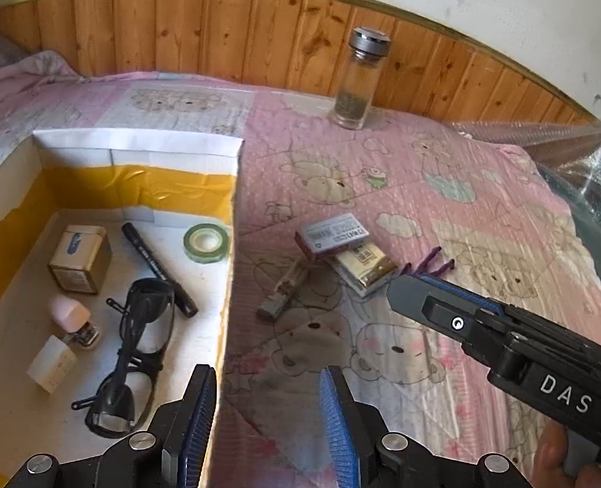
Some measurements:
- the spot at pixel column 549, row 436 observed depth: 29.4 centimetres.
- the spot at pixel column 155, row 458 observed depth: 6.5 centimetres.
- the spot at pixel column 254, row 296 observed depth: 33.7 centimetres.
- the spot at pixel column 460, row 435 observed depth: 28.0 centimetres.
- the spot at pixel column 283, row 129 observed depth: 56.1 centimetres.
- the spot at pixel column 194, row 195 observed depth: 34.2 centimetres.
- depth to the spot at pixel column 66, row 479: 5.2 centimetres.
